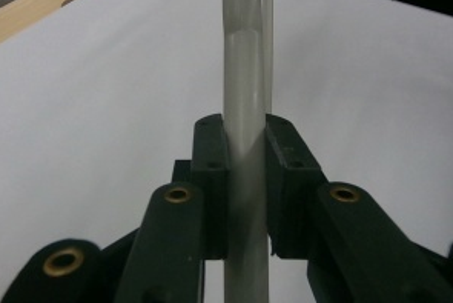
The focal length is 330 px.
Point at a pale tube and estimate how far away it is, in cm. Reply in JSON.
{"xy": [243, 109], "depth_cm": 10.6}
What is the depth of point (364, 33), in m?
0.43
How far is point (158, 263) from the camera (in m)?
0.05
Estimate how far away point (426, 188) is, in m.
0.29
